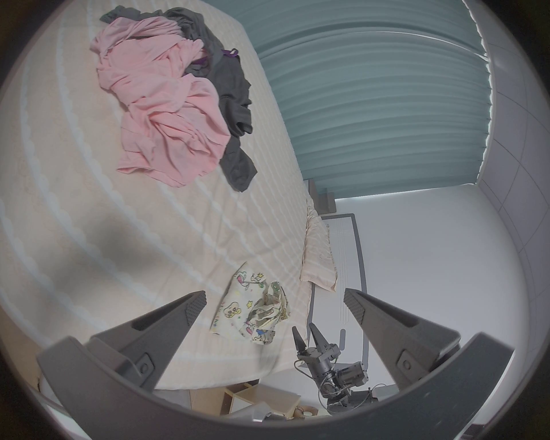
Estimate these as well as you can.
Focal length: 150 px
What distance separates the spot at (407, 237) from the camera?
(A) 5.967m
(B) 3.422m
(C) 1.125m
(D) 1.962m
C
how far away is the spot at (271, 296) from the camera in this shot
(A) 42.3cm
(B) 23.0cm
A
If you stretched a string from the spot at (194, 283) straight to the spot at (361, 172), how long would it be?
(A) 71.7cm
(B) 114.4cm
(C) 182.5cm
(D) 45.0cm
C
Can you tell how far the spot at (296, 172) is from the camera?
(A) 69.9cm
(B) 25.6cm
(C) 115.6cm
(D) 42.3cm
C
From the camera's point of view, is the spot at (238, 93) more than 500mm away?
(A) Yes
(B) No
B
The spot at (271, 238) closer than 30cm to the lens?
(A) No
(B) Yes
A
